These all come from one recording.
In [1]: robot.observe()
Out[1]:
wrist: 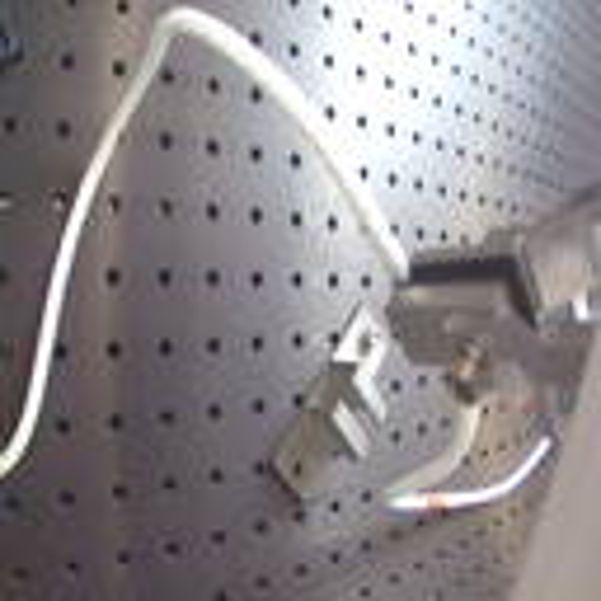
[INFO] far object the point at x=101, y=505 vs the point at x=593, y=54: point at x=593, y=54
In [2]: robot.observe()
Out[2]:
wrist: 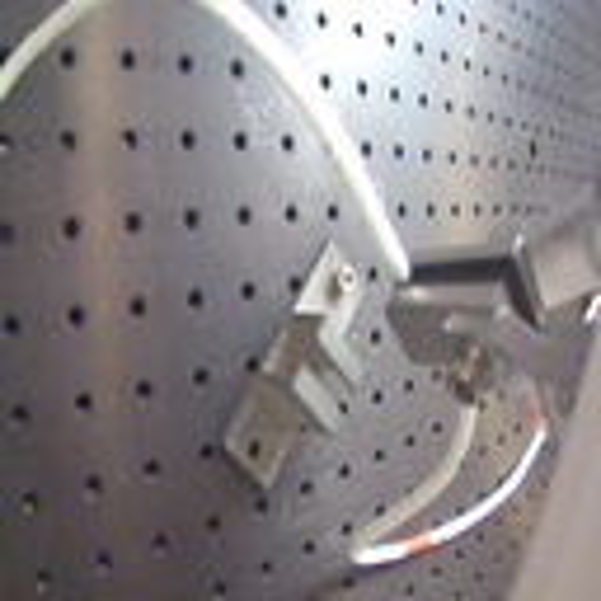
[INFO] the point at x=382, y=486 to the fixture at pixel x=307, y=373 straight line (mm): 98
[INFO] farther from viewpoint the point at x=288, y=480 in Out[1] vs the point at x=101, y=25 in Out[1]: point at x=288, y=480 in Out[1]
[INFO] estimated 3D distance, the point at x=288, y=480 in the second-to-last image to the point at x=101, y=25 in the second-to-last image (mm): 201
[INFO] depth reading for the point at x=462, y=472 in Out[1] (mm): 353
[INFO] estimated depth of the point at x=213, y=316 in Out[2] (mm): 207
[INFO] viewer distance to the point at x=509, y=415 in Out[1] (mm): 390
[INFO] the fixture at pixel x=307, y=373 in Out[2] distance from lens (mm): 200
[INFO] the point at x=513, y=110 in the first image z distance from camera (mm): 405
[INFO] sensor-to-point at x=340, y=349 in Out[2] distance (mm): 211
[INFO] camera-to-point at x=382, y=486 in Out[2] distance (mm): 269
